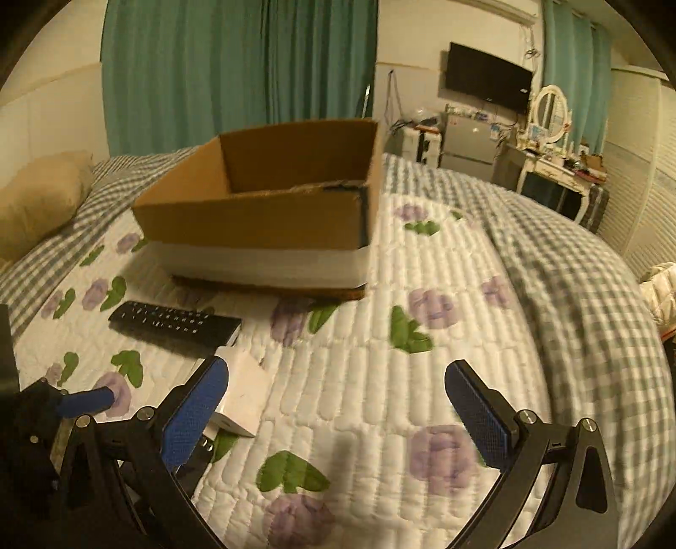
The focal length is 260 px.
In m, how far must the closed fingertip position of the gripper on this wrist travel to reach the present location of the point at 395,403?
0.061

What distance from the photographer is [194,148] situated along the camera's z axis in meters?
0.558

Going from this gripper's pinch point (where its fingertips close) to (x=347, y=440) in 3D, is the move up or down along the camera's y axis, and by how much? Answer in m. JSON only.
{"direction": "down", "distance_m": 0.062}

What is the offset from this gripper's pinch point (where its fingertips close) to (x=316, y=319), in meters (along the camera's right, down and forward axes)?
(-0.018, -0.006, 0.085)

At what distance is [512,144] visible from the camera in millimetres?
1463

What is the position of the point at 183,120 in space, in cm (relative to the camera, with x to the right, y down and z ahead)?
(-83.4, -88.5, 102.4)

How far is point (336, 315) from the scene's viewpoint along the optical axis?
0.700ft

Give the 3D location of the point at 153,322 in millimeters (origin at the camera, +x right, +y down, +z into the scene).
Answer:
(-164, 35, 190)

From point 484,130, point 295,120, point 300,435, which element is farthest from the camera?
point 295,120

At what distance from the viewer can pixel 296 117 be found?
6.266 feet

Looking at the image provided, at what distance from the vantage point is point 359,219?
0.162 meters

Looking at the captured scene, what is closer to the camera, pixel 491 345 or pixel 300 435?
pixel 300 435

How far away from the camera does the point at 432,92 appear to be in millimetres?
1515

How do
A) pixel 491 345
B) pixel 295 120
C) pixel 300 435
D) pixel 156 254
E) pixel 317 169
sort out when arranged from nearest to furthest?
pixel 300 435
pixel 491 345
pixel 156 254
pixel 317 169
pixel 295 120

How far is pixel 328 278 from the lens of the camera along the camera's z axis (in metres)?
0.205

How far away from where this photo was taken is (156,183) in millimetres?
200

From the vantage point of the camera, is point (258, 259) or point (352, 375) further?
point (258, 259)

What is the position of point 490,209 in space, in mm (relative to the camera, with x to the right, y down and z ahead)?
(232, -112, 335)

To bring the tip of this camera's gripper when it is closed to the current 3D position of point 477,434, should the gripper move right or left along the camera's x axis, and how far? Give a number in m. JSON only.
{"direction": "right", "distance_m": 0.050}

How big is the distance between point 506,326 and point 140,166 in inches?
32.89

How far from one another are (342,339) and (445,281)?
0.110 metres

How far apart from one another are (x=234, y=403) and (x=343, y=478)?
0.266 ft

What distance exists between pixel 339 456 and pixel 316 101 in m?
2.332

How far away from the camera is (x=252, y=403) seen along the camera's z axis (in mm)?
156

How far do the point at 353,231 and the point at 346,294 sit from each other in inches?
2.60

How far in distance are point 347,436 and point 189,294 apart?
8.01 inches
